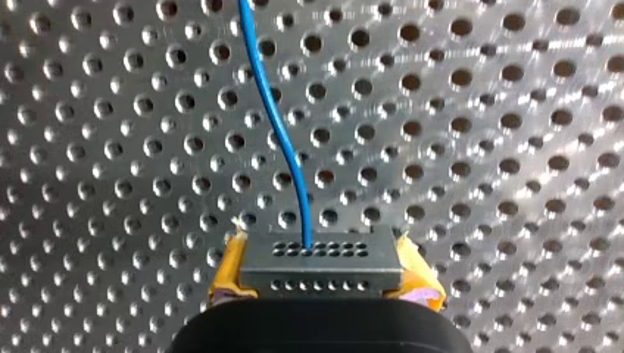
Between the spot at pixel [249, 161] and the small grey metal connector located at [321, 265], the one lying at greater depth is the spot at pixel [249, 161].
Between the perforated metal bench located at [501, 147] and the small grey metal connector located at [321, 265], the distance is 11.2 centimetres.
The z-distance from the camera to the spot at pixel [610, 75] is 17.7 centimetres.
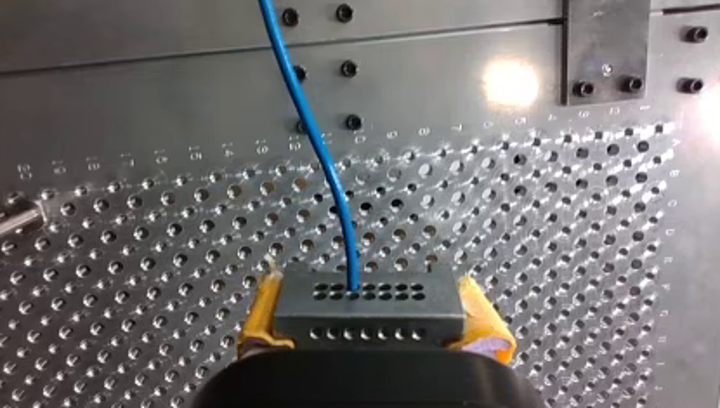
Between the spot at pixel [299, 266] and the spot at pixel [44, 204], the distance is 15.7 centimetres.
The z-distance from the camera to the tabletop located at [556, 257] is 35.0 centimetres.
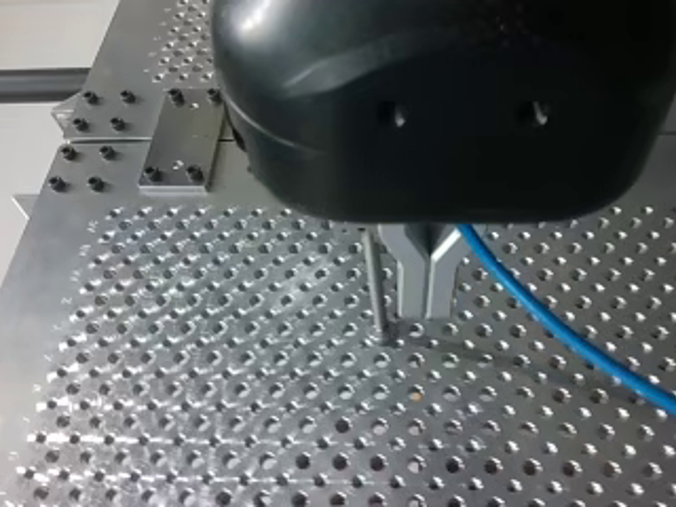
Between the spot at pixel [197, 275] and the spot at pixel [22, 256], the distance is 12.4 centimetres.
The z-distance from the camera to the spot at pixel [402, 412] is 35.7 centimetres.
